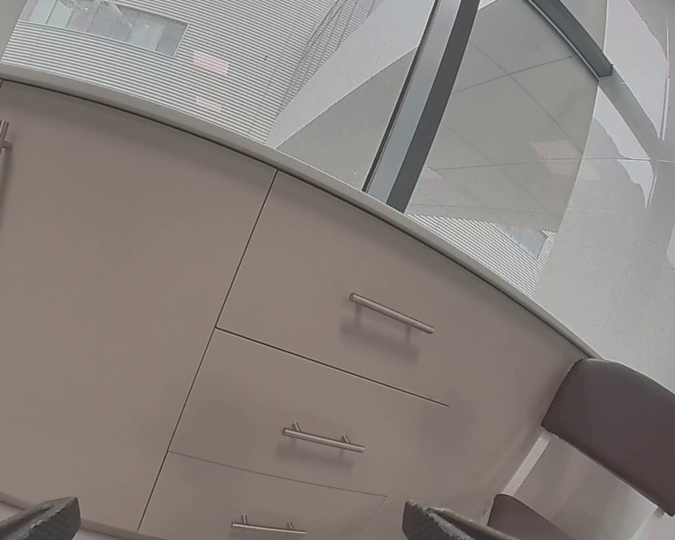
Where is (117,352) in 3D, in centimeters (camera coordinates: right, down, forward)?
(-28.7, 10.3, 38.8)

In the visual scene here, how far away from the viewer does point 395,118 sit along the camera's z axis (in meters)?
1.08

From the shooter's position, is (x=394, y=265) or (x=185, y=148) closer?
(x=185, y=148)

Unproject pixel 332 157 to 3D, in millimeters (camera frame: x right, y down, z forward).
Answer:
(-8, -347, 1089)

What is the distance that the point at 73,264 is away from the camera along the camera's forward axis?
0.35m

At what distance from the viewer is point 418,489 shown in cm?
65.0

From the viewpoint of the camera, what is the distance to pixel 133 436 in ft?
1.36

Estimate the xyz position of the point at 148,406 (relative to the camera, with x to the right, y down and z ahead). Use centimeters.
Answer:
(-26.4, 19.1, 41.7)

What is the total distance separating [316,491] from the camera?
0.56 meters

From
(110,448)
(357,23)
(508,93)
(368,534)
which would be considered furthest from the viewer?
(508,93)

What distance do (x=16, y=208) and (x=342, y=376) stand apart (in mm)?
511

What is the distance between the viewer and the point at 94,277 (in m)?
0.36

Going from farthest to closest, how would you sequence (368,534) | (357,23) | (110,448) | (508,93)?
1. (508,93)
2. (357,23)
3. (368,534)
4. (110,448)

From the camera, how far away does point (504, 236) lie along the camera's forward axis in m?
1.27

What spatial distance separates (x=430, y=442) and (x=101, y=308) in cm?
61.6

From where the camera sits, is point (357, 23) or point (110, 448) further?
point (357, 23)

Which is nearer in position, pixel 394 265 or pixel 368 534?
pixel 394 265

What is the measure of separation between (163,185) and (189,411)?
316 millimetres

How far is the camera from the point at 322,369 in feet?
1.65

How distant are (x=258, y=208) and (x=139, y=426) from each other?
35.9 centimetres

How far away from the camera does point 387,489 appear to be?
618 millimetres

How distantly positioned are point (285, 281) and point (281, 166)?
0.15 metres

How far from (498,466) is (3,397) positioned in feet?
3.29
